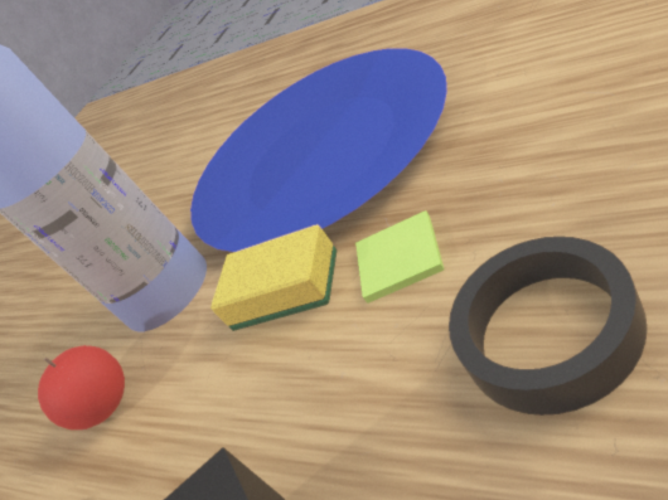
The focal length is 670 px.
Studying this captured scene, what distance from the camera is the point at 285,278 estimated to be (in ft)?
1.55

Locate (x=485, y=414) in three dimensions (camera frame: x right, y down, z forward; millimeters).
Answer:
(80, 86, 358)

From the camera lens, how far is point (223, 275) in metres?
0.52

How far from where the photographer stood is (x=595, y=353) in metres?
0.32

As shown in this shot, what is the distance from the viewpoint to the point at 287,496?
38.8 cm

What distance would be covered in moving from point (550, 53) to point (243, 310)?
1.069ft

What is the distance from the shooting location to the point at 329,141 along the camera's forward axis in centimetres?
62.7

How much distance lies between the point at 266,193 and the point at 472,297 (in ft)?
0.94

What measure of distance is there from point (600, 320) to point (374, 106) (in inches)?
13.24

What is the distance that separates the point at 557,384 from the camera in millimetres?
321

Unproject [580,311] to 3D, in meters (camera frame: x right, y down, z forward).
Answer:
(0.135, 0.033, 0.370)

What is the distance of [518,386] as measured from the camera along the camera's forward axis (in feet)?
1.08

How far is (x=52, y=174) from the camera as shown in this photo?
0.48 m

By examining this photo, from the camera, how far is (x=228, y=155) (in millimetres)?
691

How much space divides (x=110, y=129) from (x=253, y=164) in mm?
420

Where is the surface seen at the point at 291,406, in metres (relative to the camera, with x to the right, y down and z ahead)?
(-0.027, 0.098, 0.432)
